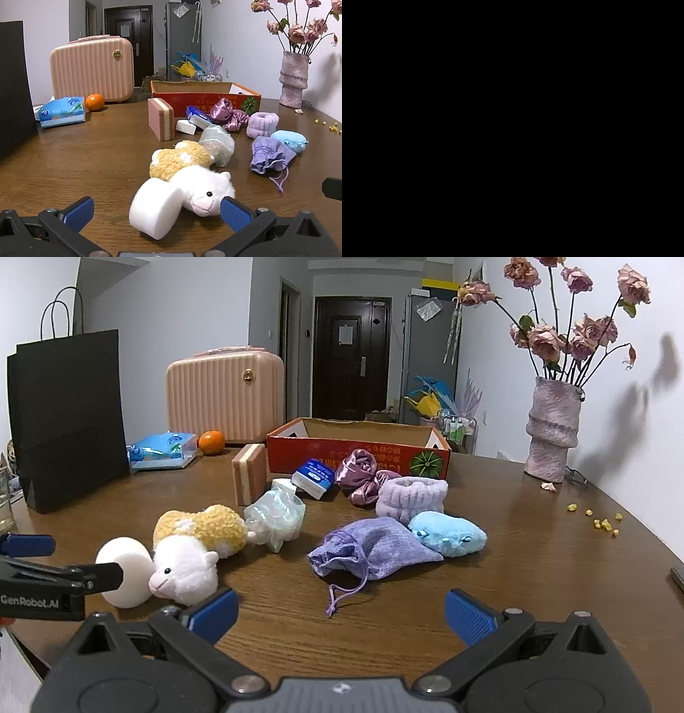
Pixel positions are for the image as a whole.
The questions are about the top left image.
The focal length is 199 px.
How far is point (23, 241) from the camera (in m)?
0.057
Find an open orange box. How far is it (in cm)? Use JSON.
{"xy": [205, 95], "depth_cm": 51.9}
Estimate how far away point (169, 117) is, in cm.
39.4
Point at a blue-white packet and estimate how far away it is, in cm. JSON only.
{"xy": [198, 116], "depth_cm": 43.9}
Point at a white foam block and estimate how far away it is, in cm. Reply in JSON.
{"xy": [155, 209], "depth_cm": 17.5}
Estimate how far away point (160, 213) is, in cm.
17.5
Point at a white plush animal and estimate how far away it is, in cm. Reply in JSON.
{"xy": [201, 191], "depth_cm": 20.8}
